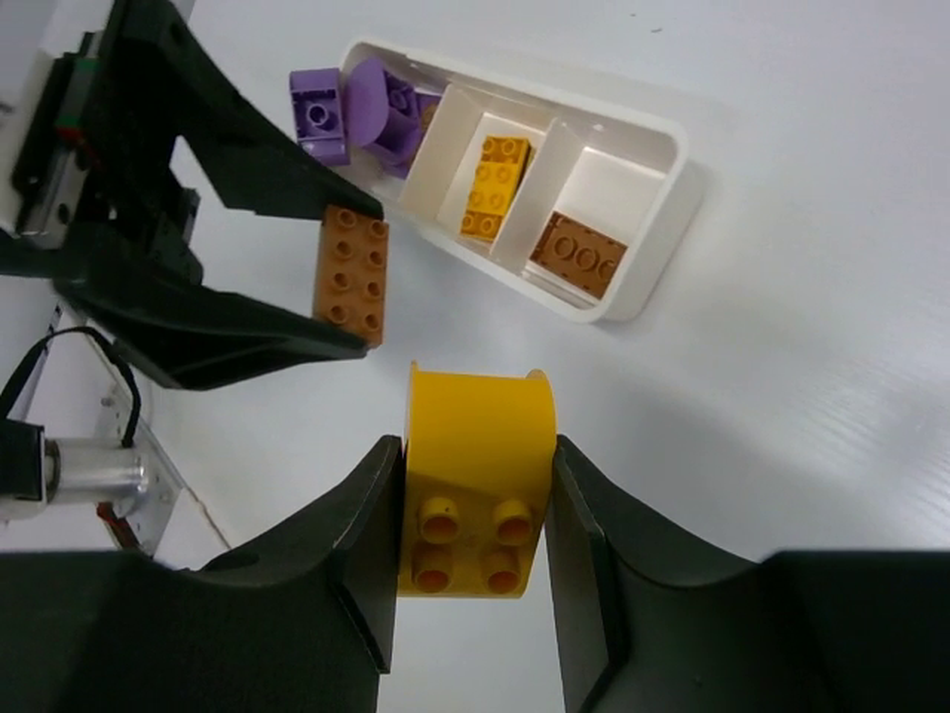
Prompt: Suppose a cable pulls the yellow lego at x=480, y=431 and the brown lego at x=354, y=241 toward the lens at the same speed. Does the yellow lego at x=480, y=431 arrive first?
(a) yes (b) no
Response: a

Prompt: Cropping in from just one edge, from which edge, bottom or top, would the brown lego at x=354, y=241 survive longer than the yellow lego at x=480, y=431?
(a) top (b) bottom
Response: b

